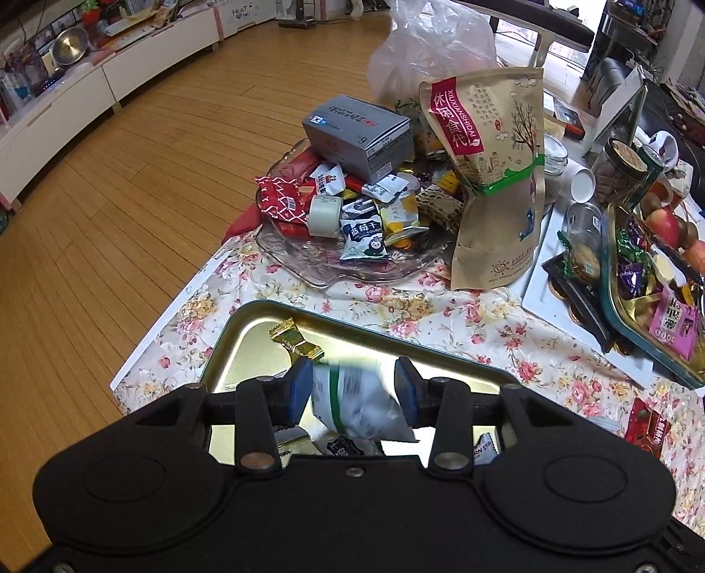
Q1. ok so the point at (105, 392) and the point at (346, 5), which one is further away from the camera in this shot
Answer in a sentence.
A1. Of the point at (105, 392) and the point at (346, 5), the more distant from the viewpoint is the point at (346, 5).

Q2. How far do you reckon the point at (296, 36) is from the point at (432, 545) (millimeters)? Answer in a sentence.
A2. The point at (296, 36) and the point at (432, 545) sit about 2218 millimeters from each other.

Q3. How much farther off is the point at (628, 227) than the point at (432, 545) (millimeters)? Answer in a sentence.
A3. The camera's distance to the point at (628, 227) is greater than its distance to the point at (432, 545) by 304 millimeters.

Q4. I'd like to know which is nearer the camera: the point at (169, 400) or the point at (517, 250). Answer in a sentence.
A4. Of the point at (169, 400) and the point at (517, 250), nearest the camera position is the point at (169, 400).

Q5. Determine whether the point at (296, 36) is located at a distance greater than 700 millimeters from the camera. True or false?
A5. True

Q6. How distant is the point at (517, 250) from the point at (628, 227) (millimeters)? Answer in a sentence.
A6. From the point at (628, 227) to the point at (517, 250) it is 207 millimeters.

